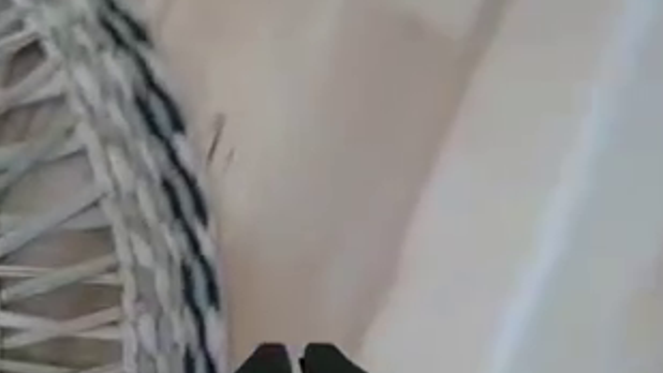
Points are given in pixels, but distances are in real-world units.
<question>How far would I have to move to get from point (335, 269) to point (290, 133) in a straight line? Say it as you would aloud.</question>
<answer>forty-five millimetres</answer>
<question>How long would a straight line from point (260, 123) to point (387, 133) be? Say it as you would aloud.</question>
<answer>forty-one millimetres</answer>
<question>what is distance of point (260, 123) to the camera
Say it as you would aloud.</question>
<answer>two hundred nineteen millimetres</answer>
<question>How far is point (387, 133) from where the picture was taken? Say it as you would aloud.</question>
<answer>two hundred twenty-eight millimetres</answer>
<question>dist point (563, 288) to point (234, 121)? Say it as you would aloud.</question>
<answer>one hundred nineteen millimetres</answer>
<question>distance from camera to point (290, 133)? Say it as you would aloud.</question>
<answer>two hundred twenty-one millimetres</answer>
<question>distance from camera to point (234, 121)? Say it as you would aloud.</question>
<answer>two hundred seventeen millimetres</answer>
